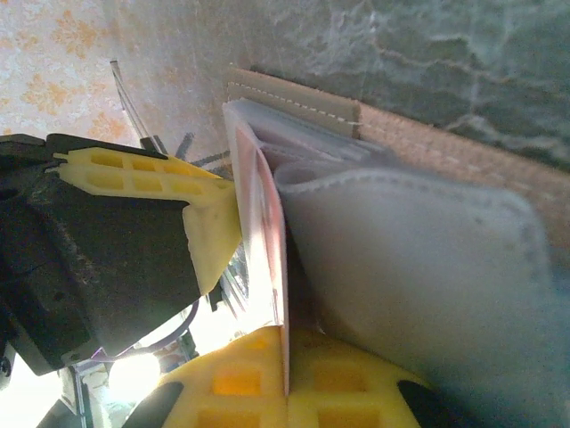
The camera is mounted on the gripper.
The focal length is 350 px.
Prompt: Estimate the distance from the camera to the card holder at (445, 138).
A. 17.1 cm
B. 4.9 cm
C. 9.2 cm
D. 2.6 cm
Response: B

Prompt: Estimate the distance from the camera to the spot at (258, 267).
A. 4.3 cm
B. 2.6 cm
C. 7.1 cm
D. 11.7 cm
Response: D

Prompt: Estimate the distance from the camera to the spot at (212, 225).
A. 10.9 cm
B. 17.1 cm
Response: A

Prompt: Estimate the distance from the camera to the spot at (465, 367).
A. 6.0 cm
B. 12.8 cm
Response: A

